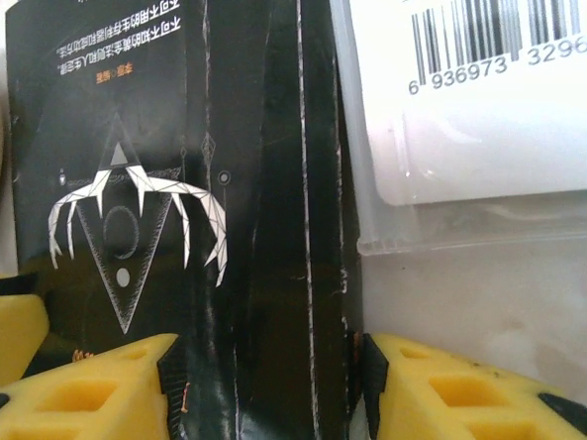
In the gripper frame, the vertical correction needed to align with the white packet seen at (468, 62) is 0.065m up.
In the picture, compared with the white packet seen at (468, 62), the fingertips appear lower.
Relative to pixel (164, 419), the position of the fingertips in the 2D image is higher.
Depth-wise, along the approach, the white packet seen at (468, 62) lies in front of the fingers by 0.006m.
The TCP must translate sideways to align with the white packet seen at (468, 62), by 0.035m right.
